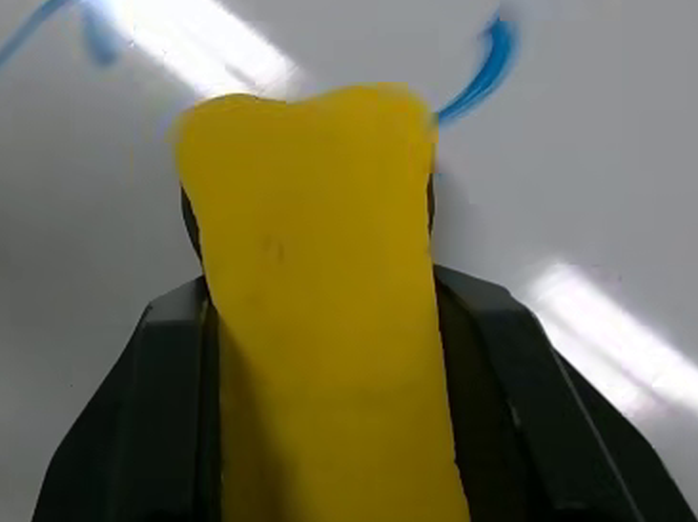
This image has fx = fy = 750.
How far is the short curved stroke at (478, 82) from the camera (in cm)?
12.8
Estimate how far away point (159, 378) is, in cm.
7.3
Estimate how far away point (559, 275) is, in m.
0.118
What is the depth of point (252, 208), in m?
0.090
